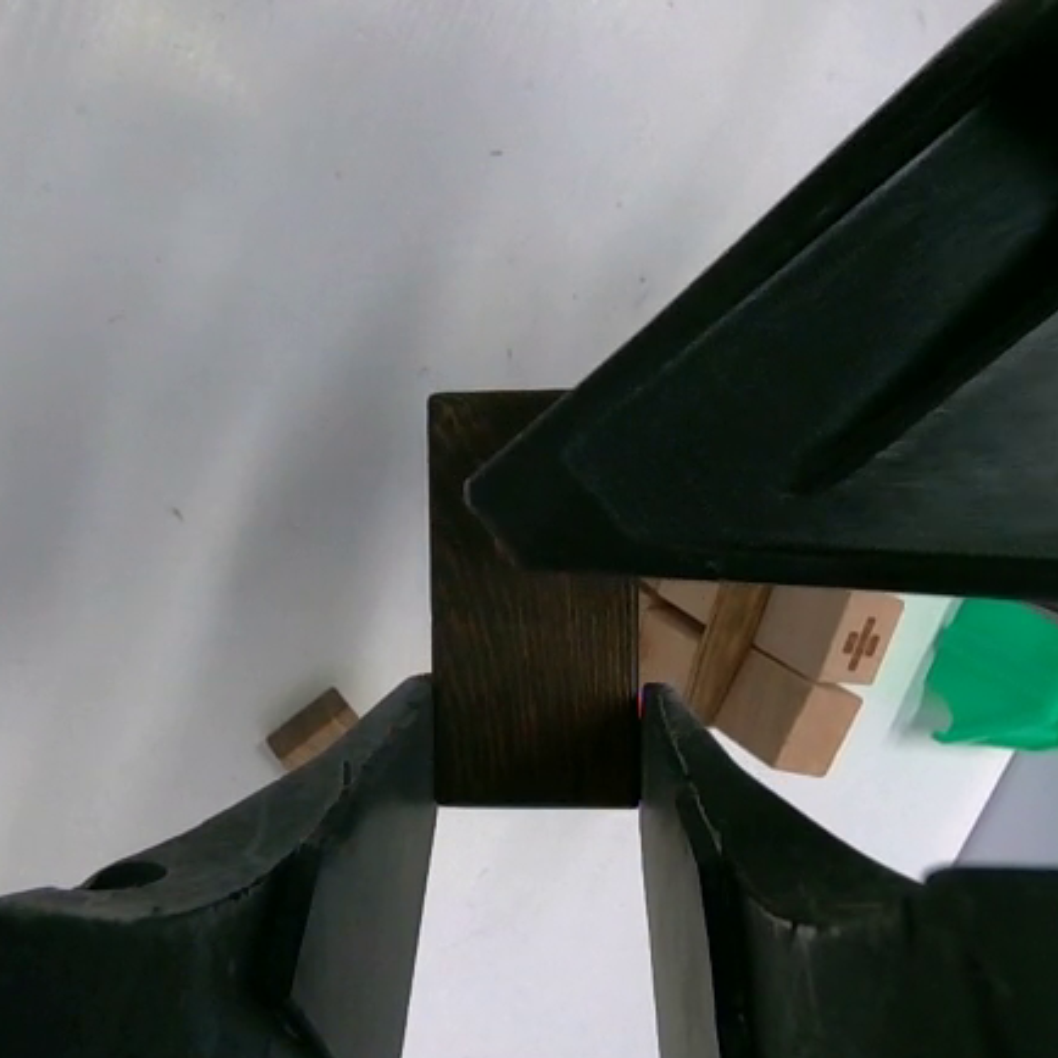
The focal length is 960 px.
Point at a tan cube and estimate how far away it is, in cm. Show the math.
Position in the image: (788, 720)
Endpoints: (729, 690), (841, 744)
Size in the image = sqrt((841 - 729)**2 + (744 - 690)**2) = 124 px
Actual size ~ 4.0 cm
Depth = focal length * actual size / size in the image = 960 * 4.0 / 124 = 31.0 cm
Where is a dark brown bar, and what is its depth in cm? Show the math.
Position in the image: (535, 647)
Endpoints: (431, 601), (634, 598)
Size in the image = sqrt((634 - 431)**2 + (601 - 598)**2) = 203 px
Actual size ~ 2.9 cm
Depth = focal length * actual size / size in the image = 960 * 2.9 / 203 = 13.7 cm
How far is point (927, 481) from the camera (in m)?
0.101
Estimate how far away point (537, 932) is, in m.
0.453
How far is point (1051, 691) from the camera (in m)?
0.495
